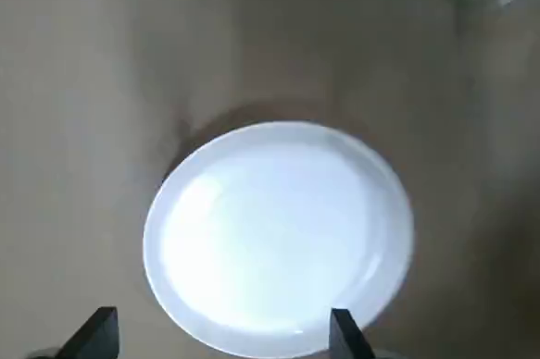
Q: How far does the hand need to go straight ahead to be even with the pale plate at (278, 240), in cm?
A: Roughly 11.3 centimetres ahead of the tips.
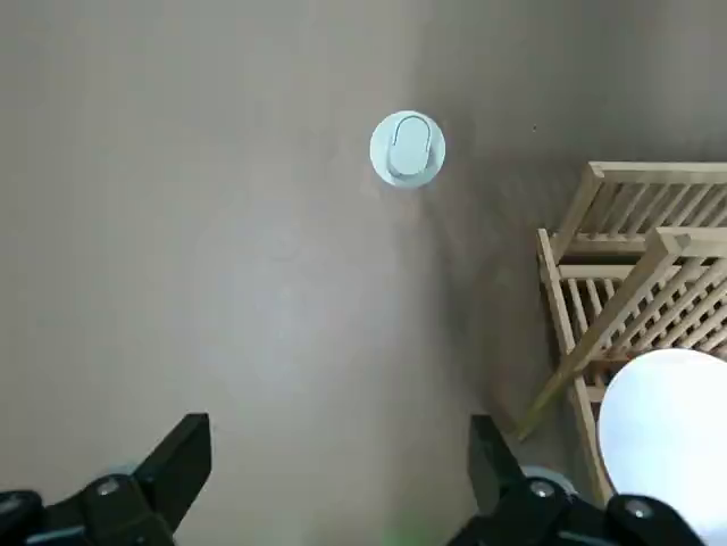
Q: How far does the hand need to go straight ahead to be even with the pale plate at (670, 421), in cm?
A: Roughly 26.8 centimetres ahead of the tips.
